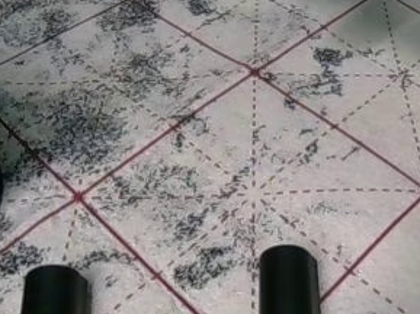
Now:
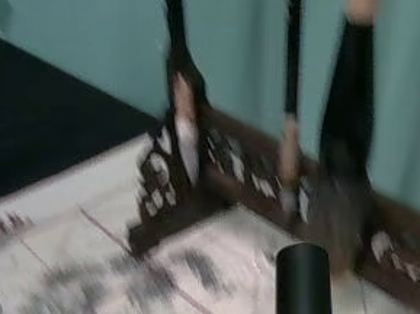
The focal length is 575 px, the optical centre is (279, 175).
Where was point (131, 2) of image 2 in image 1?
out of view
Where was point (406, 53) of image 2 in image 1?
out of view
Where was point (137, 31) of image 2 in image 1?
out of view
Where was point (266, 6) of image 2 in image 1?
out of view
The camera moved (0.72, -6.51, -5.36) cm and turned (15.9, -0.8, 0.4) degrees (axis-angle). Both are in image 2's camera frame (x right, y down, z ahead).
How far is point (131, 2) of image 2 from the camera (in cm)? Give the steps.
Match in image 1: out of view, so can't triangulate
Depth ≈ 53.8 cm
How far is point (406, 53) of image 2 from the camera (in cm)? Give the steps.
Match in image 1: out of view, so can't triangulate
Depth ≈ 36.6 cm
